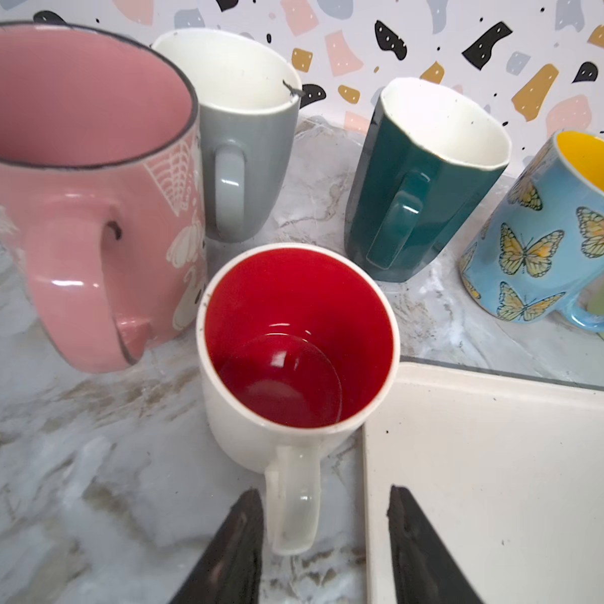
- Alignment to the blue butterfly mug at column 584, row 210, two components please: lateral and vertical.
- right by 156 mm; up by 50 mm
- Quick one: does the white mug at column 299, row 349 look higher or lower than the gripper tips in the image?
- higher
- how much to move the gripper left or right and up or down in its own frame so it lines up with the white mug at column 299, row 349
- left by 16 mm; down by 23 mm
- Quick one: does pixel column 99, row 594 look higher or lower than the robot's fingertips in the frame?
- lower
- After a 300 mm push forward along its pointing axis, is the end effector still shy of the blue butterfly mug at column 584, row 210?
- no
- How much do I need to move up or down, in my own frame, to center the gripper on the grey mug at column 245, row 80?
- up by 117 mm
